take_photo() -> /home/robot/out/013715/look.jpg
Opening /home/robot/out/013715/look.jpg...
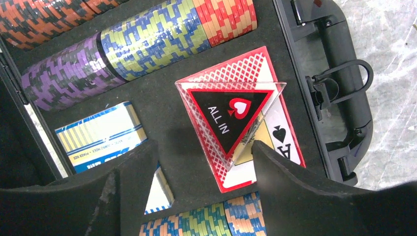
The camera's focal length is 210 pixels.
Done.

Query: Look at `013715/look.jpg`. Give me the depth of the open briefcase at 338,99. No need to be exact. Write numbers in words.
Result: seventeen centimetres
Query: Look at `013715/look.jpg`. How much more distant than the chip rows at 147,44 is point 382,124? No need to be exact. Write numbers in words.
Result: six centimetres
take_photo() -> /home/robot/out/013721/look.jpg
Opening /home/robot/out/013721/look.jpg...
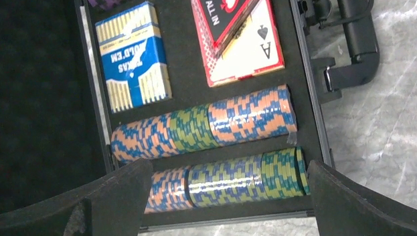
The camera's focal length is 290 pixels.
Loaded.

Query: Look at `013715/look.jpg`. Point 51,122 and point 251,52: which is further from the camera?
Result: point 51,122
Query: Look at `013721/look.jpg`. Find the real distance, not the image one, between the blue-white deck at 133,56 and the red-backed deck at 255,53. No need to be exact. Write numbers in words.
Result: twelve centimetres
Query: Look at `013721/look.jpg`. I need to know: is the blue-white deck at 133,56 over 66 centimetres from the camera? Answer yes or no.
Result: no
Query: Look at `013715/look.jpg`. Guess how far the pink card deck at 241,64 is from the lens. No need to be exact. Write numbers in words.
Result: fourteen centimetres
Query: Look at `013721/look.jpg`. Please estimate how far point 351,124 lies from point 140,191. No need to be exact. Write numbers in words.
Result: twenty centimetres
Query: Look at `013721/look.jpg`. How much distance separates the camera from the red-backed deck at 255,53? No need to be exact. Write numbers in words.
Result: twenty-three centimetres
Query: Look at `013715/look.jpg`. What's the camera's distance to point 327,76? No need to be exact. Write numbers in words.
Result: seventeen centimetres
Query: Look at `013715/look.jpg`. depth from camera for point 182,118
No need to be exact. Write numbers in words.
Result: sixteen centimetres
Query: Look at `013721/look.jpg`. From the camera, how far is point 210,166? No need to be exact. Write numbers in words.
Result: twenty-five centimetres
